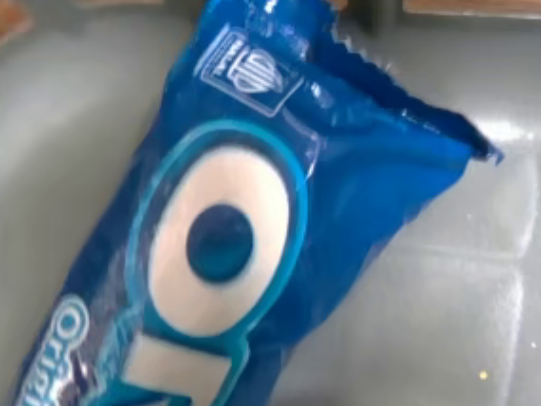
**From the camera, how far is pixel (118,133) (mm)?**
127 millimeters

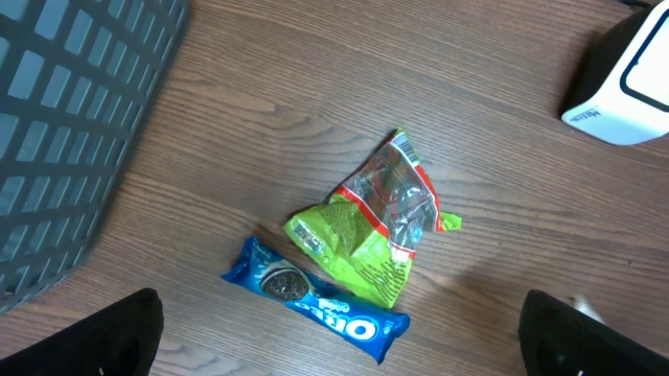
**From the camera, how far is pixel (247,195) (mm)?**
374 millimeters

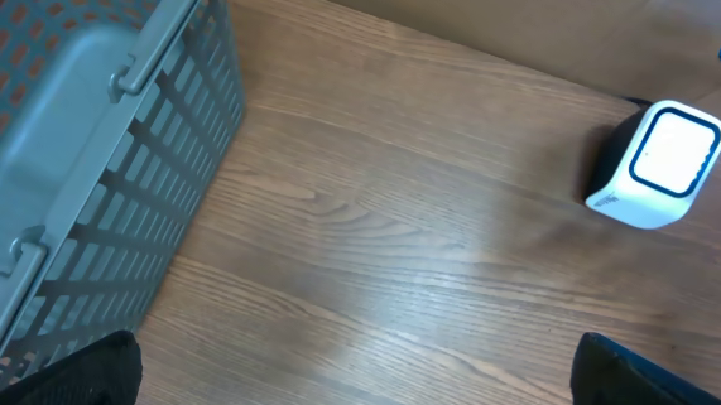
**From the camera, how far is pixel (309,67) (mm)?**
525 millimeters

